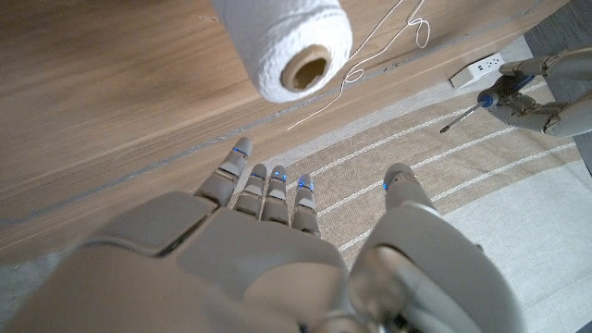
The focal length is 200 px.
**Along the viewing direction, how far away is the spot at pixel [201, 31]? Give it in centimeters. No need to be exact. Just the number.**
16

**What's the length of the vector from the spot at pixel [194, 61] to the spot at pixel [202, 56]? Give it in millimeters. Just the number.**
8

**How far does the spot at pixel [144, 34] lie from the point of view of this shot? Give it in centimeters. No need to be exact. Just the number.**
15

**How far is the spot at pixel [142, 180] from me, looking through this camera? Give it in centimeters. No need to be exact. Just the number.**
37

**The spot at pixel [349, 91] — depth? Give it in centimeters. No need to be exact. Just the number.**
41

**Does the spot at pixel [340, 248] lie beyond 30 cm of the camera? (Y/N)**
Y

